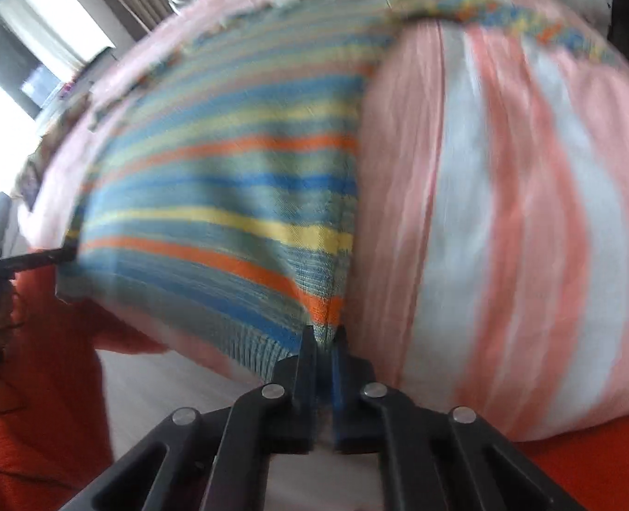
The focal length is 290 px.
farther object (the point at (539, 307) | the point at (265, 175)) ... the point at (265, 175)
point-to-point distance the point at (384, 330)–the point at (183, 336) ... 13.1 centimetres
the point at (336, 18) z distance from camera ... 23.5 centimetres
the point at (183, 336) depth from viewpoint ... 17.0 centimetres
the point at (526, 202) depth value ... 10.4 centimetres
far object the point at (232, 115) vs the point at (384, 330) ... the point at (232, 115)
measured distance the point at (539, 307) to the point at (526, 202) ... 4.9 centimetres
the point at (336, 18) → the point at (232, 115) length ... 18.5 centimetres
